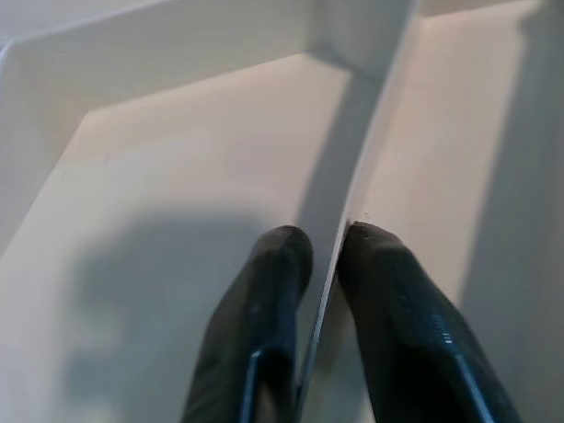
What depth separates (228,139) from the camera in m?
0.148

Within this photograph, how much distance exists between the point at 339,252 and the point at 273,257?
0.020 metres

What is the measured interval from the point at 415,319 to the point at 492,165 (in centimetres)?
7.3

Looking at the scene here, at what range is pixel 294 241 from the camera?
0.271ft

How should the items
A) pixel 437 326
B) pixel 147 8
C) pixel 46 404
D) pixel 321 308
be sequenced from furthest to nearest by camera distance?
pixel 147 8
pixel 46 404
pixel 321 308
pixel 437 326

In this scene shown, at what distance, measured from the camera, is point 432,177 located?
115 mm

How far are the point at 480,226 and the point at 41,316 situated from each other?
14.7 cm

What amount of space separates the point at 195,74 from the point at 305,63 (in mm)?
52

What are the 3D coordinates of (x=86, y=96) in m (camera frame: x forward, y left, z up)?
(0.186, 0.097, 0.057)

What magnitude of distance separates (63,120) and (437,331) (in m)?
0.195

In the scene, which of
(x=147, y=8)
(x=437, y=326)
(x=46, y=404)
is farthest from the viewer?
(x=147, y=8)

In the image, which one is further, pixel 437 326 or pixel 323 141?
pixel 323 141

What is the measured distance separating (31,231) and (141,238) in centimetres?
6.5

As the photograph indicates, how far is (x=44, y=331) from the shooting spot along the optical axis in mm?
128

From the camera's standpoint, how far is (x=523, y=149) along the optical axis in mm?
111

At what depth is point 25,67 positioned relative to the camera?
0.578 ft

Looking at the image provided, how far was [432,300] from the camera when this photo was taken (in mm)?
64

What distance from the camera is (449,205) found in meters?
0.109

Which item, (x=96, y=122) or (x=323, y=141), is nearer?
(x=323, y=141)

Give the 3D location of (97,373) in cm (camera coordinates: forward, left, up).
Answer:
(11.1, 5.5, -4.8)

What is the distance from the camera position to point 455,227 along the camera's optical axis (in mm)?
105

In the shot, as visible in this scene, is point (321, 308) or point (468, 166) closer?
point (321, 308)

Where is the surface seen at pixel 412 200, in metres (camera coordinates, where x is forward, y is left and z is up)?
(0.112, -0.040, 0.003)
